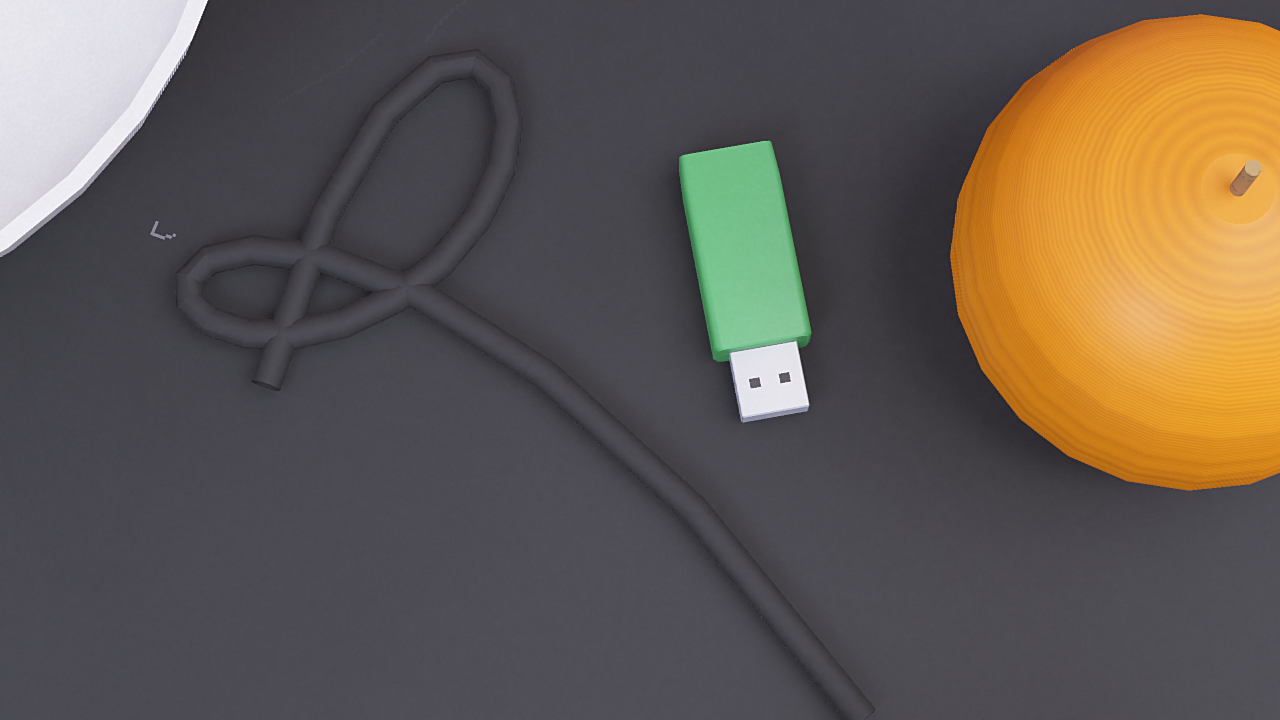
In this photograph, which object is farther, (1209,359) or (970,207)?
(970,207)

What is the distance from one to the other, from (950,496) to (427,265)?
10.1cm

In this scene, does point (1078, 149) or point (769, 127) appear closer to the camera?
point (1078, 149)

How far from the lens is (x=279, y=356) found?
43.7 centimetres

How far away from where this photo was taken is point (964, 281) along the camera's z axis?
402 millimetres

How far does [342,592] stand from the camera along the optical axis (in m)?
0.433

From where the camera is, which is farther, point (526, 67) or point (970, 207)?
point (526, 67)

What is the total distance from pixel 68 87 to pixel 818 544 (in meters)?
0.156

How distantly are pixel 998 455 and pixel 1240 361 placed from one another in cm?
7.0

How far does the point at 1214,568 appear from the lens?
43.2 cm

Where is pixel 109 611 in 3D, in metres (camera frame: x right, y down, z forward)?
(-0.092, 0.044, 0.432)

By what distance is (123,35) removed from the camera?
438mm

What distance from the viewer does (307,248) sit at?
44.2cm

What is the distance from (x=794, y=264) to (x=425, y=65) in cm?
7.7

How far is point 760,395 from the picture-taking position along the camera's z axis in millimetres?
433

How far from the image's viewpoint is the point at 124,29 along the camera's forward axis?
438 mm

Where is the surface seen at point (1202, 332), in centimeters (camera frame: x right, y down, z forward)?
(8.5, -0.4, 37.4)
